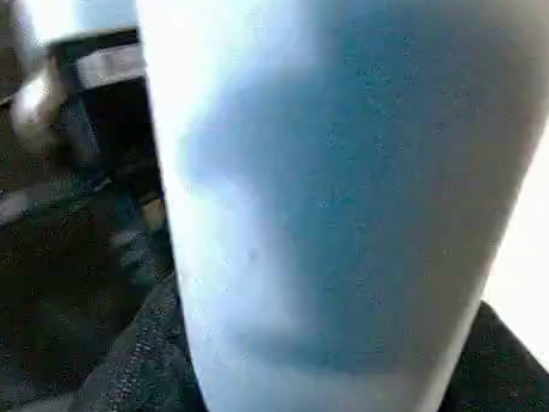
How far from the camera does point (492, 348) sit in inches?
2.88

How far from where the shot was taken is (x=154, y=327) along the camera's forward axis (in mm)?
76

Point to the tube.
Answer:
(341,190)

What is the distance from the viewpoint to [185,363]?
0.234ft

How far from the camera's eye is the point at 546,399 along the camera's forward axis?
64mm
